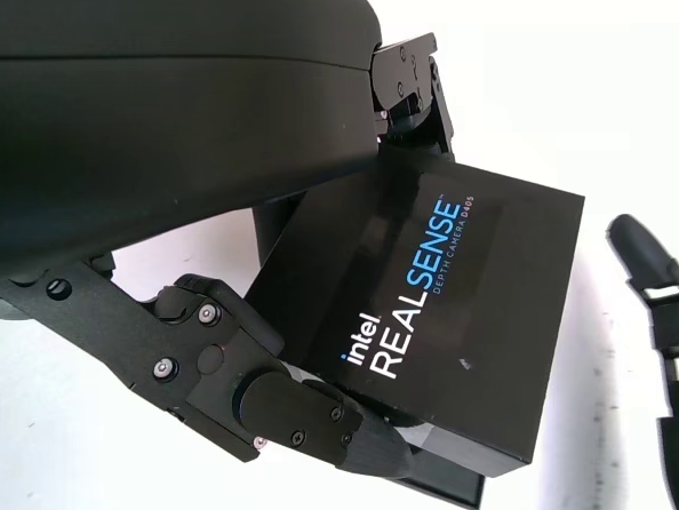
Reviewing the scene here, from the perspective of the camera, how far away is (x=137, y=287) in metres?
0.235

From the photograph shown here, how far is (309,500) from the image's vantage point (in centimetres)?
22.5

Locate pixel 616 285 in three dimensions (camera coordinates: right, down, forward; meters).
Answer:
(0.194, 0.021, 0.313)

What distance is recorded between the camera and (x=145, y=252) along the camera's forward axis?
240 millimetres

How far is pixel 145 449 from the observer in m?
0.216

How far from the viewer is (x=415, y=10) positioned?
1.222 feet

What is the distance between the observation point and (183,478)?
0.215m

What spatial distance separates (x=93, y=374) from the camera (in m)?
0.223

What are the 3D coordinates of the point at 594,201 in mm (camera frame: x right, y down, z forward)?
(190, -40, 333)

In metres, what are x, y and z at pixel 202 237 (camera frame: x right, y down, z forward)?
(-0.077, -0.010, 0.251)

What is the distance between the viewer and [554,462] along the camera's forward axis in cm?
26.6

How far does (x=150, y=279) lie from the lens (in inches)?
9.31
